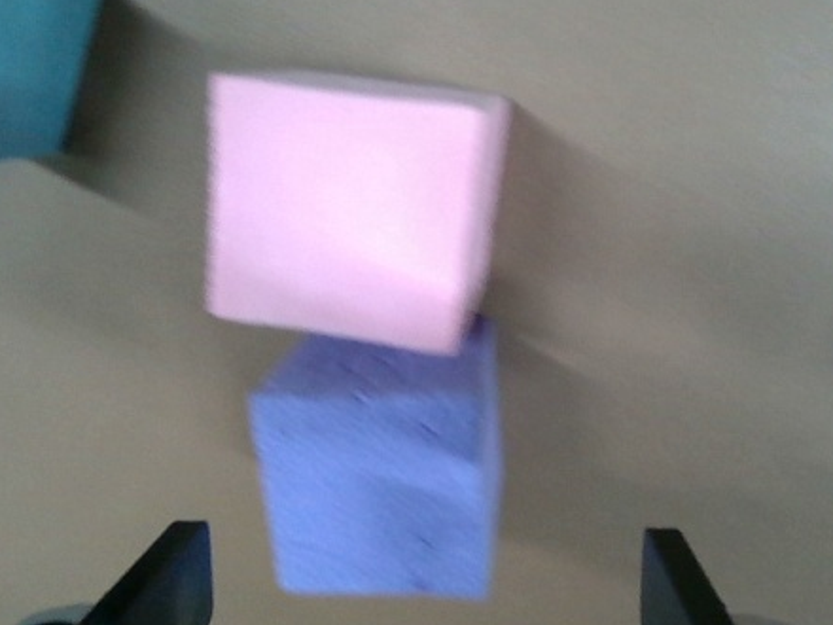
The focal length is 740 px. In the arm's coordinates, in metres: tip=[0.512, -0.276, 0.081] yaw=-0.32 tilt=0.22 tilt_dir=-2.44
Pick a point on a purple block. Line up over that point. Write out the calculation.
Purple block: at (373, 478)
Spot straight below the gripper: (445, 501)
Error right in the image ~ -0.018 m
Error up in the image ~ 0.006 m
Image right, in the arm's axes = (cos(yaw), sin(yaw)) = (cos(-0.32), sin(-0.32)) = (0.949, -0.315)
Image up, in the arm's axes = (-sin(yaw), cos(yaw)) = (0.315, 0.949)
Move = error right * image right + error up * image up = -0.018 * (0.949, -0.315) + 0.006 * (0.315, 0.949) = (-0.015, 0.011) m
Goal = tip + move = (0.512, -0.276) + (-0.015, 0.011) = (0.497, -0.265) m
Length of the move = sqrt((-0.015)**2 + 0.011**2) = 0.019 m
Lined up before moving (within 0.02 m)? 0.019 < 0.02, so yes
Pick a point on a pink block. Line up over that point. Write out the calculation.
Pink block: at (349, 203)
Spot straight below the gripper: (445, 501)
Error right in the image ~ -0.019 m
Error up in the image ~ 0.078 m
Image right, in the arm's axes = (cos(yaw), sin(yaw)) = (cos(-0.32), sin(-0.32)) = (0.949, -0.315)
Image up, in the arm's axes = (-sin(yaw), cos(yaw)) = (0.315, 0.949)
Move = error right * image right + error up * image up = -0.019 * (0.949, -0.315) + 0.078 * (0.315, 0.949) = (0.007, 0.080) m
Goal = tip + move = (0.512, -0.276) + (0.007, 0.080) = (0.519, -0.196) m
Length of the move = sqrt(0.007**2 + 0.080**2) = 0.080 m
Lined up before moving (within 0.02 m)? 0.080 >= 0.02, so no
